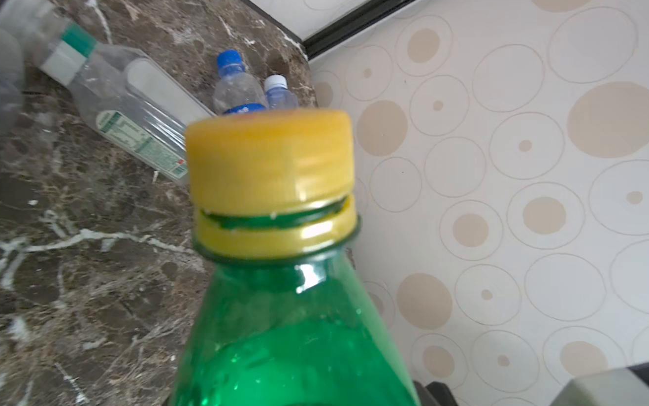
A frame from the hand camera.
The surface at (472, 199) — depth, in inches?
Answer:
Maybe 24.5 inches.
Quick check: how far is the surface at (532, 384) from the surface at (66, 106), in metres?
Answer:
Somewhere around 0.752 metres.
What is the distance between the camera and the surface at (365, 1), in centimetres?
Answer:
Around 66.3 centimetres.
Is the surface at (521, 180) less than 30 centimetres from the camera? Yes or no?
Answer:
no
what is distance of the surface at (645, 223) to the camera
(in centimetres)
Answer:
Its depth is about 52.6 centimetres.
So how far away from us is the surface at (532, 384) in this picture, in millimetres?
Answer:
596 millimetres, roughly.
